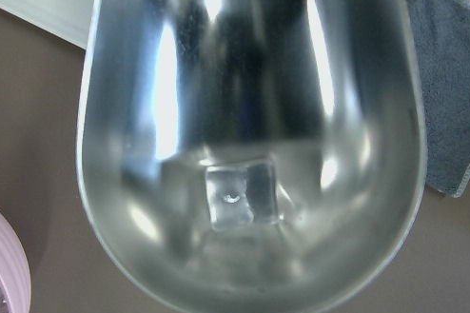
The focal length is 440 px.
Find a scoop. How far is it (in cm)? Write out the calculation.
Position in the image: (247, 69)
Edges: (78, 175), (424, 175)
Apparent size = 424 − 78 = 346 px
Real size ≈ 11.8 cm
Depth = focal length × real size ÷ apparent size = 440 × 11.8 ÷ 346 = 15.0 cm
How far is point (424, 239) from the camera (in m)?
0.362
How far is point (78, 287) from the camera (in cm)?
39.0
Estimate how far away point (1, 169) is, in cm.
36.4
